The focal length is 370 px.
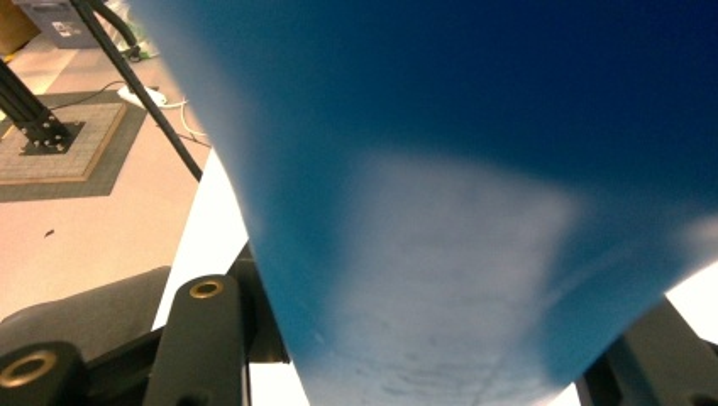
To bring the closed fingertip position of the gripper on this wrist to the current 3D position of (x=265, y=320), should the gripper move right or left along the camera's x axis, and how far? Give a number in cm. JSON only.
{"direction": "left", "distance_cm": 3.0}

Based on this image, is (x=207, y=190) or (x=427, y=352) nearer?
(x=427, y=352)

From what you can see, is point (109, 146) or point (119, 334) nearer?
point (119, 334)

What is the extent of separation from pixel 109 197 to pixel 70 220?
0.462 feet

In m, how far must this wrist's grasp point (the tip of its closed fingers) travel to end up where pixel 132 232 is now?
1.357

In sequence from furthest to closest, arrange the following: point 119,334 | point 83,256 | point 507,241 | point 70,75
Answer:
point 70,75 → point 83,256 → point 119,334 → point 507,241

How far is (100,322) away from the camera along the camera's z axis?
1.223 ft

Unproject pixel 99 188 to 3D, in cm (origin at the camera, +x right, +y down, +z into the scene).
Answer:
(-96.8, -5.2, 136.4)

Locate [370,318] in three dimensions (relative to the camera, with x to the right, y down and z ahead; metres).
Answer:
(0.002, 0.020, 0.063)

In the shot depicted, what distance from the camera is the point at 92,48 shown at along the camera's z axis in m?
2.045

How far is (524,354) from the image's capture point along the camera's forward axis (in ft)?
0.213

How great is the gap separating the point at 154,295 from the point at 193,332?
393mm

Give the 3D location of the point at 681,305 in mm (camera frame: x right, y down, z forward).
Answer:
(243, 78, 275)

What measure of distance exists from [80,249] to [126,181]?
0.300 m

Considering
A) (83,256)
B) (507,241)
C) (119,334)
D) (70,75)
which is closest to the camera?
(507,241)

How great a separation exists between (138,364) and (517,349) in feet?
0.230

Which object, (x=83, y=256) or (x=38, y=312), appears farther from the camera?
(x=83, y=256)

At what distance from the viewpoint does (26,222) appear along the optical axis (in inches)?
50.47

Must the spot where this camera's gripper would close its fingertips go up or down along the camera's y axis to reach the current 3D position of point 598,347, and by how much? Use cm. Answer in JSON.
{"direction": "down", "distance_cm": 1.9}

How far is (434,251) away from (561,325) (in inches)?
1.06

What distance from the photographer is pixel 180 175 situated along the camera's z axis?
139.4 centimetres

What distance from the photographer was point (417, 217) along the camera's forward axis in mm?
50

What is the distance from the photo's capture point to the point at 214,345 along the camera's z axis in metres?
0.062

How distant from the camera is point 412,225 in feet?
0.165

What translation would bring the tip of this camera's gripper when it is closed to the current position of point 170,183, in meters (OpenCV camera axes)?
(-0.710, -0.077, 1.253)

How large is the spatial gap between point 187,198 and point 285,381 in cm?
120.7

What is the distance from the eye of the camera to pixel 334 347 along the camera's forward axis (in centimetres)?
7.2
